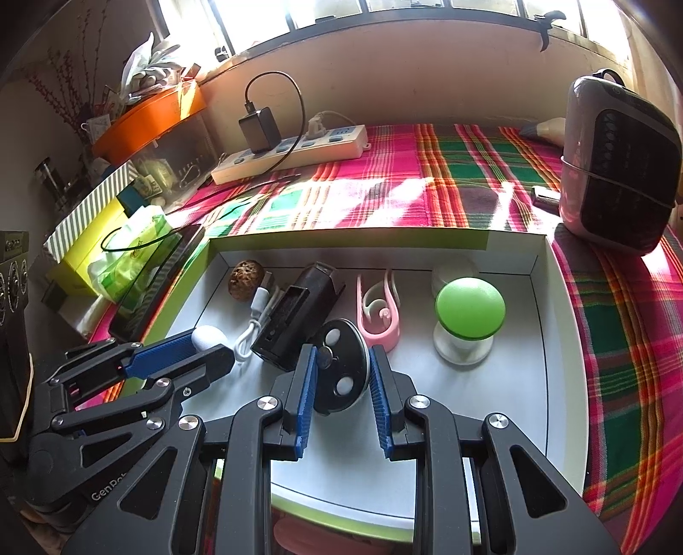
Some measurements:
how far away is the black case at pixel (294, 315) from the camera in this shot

That's 0.141 meters.

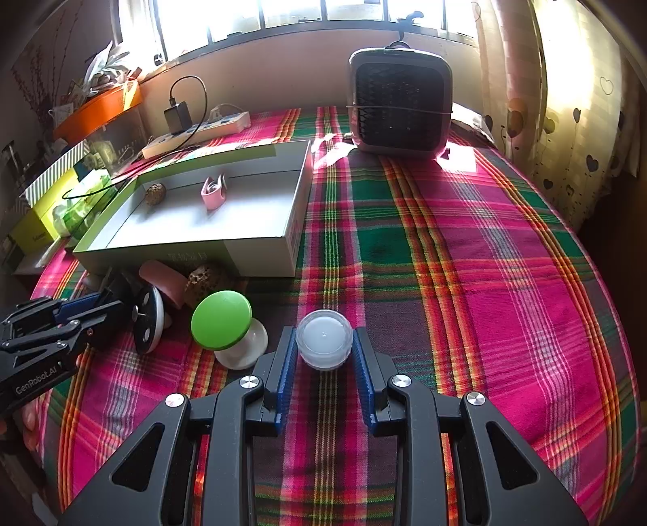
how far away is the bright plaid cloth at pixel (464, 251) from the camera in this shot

That's 0.165 meters.

